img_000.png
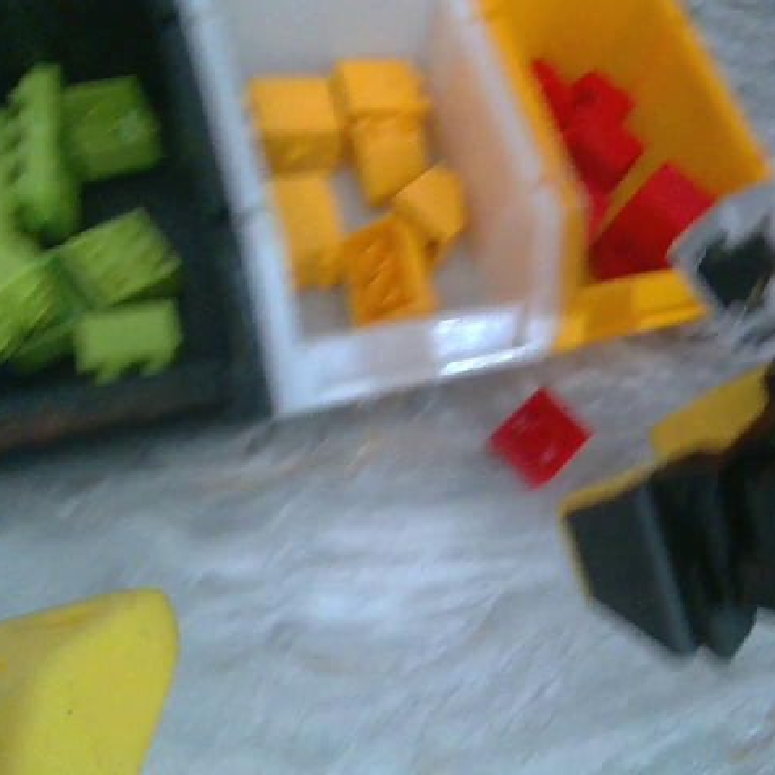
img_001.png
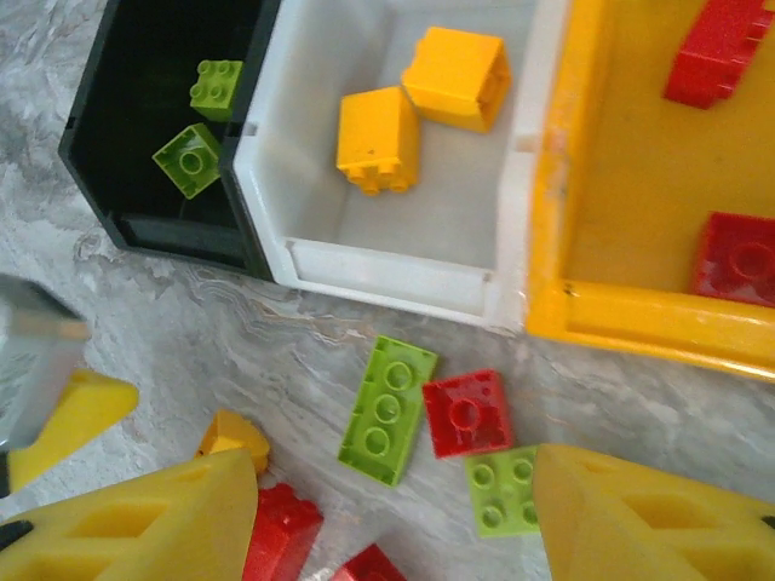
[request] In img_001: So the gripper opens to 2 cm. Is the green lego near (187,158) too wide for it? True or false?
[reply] true
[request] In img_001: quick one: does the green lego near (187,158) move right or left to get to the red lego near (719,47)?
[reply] right
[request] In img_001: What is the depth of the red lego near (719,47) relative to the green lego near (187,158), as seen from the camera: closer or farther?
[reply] closer
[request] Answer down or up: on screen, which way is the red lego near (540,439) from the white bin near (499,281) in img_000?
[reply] down
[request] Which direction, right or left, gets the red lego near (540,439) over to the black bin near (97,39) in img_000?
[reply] left
